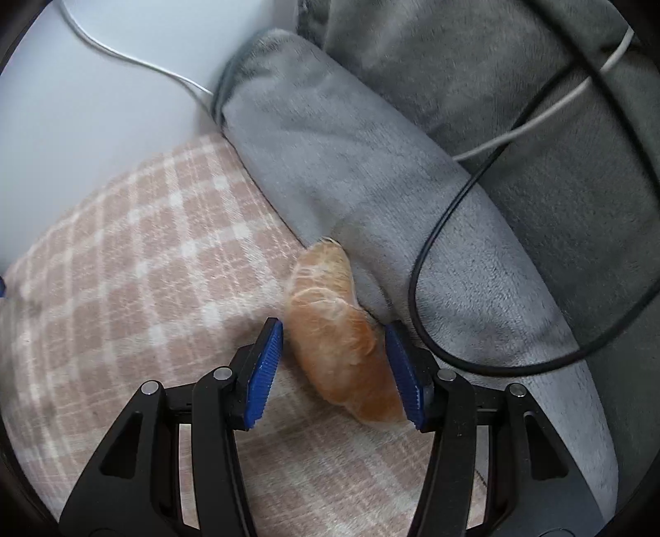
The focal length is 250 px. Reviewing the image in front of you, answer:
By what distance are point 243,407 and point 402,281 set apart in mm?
82

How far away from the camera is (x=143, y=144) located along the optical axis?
180 millimetres

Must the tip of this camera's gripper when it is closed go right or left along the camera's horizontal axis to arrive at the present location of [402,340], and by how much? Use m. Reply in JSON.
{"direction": "right", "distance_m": 0.028}

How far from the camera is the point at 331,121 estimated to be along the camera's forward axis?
13.6 cm

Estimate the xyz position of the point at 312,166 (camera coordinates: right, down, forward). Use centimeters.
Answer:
(-1.1, -5.4, 14.0)

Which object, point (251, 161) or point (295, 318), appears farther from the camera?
point (251, 161)

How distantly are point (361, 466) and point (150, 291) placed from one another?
0.515 feet

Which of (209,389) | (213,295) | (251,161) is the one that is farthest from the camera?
(251,161)

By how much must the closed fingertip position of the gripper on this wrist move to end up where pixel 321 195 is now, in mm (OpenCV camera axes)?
(-7, -72, 7)

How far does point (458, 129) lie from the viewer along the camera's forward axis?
0.107m

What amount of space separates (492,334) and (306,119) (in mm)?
155

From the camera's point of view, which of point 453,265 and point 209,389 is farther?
point 453,265

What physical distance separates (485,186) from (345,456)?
153mm

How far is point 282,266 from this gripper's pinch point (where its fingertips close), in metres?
0.048

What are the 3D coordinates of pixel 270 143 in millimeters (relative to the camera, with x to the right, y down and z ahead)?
(-41, -79, 155)

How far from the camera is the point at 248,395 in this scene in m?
0.068

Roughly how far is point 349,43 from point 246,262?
16.6 centimetres

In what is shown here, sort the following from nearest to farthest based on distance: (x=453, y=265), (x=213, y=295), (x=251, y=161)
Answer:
(x=453, y=265) < (x=213, y=295) < (x=251, y=161)

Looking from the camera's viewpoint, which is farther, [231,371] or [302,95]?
[302,95]

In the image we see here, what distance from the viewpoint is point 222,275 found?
0.139 metres

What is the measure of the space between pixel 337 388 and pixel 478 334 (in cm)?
6.5

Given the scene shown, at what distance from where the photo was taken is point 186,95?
171mm

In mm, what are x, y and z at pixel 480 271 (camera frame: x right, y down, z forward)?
(62, 4, 92)

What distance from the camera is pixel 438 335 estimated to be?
10.2cm

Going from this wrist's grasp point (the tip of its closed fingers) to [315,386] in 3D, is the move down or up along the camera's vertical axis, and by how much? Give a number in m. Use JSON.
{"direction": "down", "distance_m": 0.021}

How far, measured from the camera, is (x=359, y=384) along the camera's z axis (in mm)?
102

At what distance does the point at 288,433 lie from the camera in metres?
0.104
